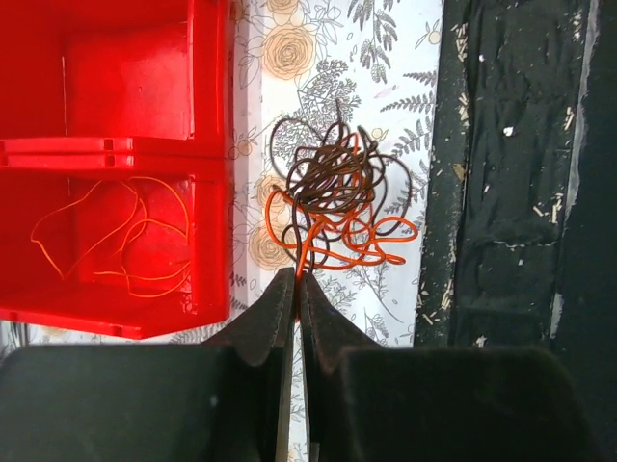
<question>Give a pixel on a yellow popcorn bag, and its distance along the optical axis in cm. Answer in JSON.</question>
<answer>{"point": null, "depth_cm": null}</answer>
<question>Point to a red tray. Answer in JSON.</question>
<answer>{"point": [212, 142]}</answer>
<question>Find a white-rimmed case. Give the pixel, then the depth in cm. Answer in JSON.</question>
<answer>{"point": null, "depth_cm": null}</answer>
